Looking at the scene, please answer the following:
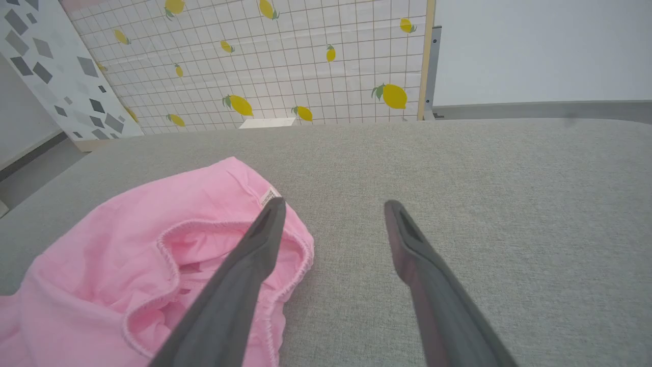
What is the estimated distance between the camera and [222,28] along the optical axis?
0.730 m

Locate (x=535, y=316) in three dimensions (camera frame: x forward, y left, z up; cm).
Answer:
(16.6, -14.6, -9.3)

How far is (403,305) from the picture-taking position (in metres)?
0.186

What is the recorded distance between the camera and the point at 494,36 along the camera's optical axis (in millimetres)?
731

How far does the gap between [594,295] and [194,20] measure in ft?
3.210

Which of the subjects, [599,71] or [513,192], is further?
[599,71]

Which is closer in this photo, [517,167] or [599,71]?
[517,167]

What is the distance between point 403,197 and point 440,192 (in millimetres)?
38

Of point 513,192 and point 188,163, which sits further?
point 188,163

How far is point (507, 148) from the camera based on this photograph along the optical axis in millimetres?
298

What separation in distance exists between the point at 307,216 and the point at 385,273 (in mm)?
93

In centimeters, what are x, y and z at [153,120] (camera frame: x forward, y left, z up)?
(101.8, 69.9, 25.3)

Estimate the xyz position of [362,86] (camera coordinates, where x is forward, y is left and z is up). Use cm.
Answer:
(75.8, -11.7, 28.8)

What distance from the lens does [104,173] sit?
0.389 meters

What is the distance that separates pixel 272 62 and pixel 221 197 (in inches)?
26.63

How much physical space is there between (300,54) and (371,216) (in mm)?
646

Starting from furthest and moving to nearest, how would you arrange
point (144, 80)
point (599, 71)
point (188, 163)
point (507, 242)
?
point (144, 80)
point (599, 71)
point (188, 163)
point (507, 242)

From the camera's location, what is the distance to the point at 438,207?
0.806ft

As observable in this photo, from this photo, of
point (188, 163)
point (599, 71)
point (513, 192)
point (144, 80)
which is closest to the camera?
point (513, 192)

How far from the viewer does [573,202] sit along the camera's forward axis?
0.742 ft

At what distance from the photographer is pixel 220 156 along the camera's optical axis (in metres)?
0.366

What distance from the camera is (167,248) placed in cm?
19.7

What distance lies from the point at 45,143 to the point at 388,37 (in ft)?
6.222
